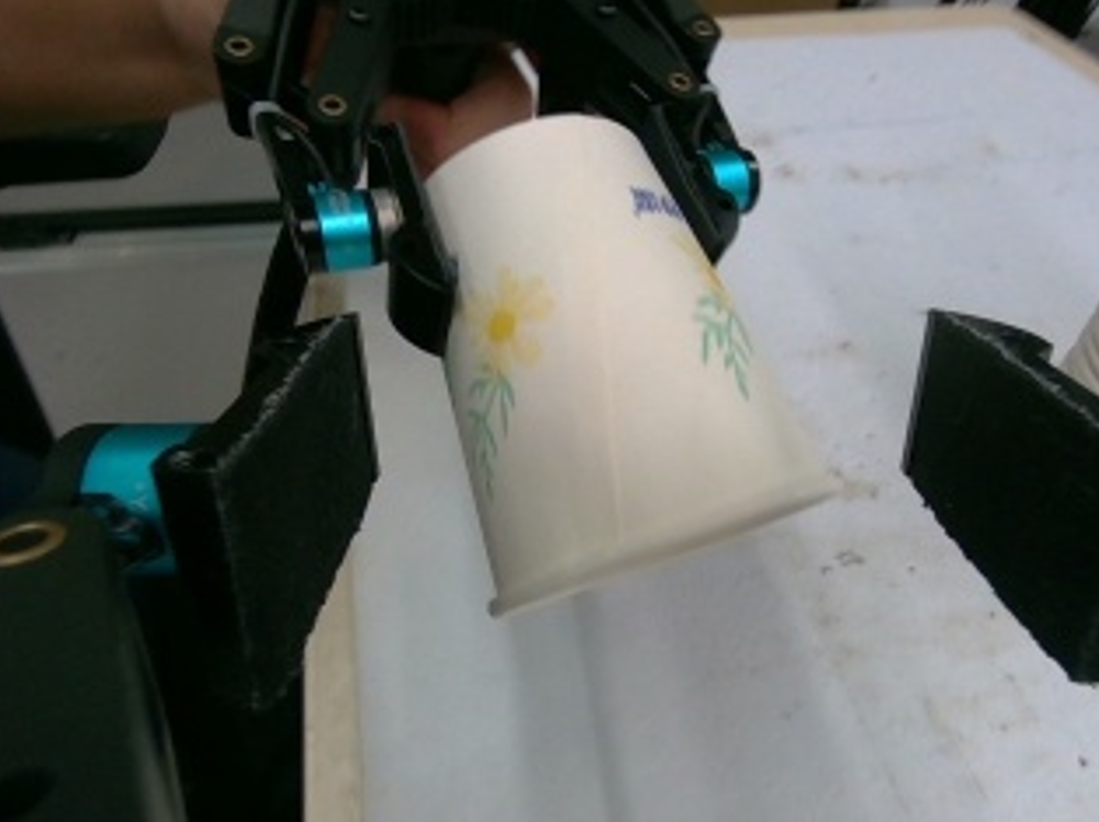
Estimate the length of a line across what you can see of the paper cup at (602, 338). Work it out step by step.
Actual size ≈ 5.1 cm
Edges: (452, 391), (726, 295)
Size in the image = √((726 − 452)² + (391 − 295)²) = 290 px
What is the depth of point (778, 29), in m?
0.578
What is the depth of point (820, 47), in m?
0.544
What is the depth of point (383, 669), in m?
0.226
